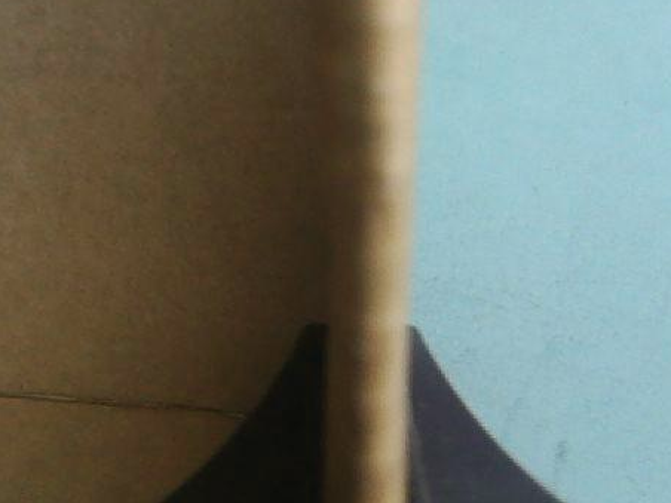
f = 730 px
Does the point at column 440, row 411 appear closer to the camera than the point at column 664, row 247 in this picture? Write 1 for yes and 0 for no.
1

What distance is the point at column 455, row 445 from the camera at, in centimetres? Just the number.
8.5

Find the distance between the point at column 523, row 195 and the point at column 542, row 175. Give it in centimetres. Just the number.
1.8

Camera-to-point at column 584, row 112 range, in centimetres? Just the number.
45.3

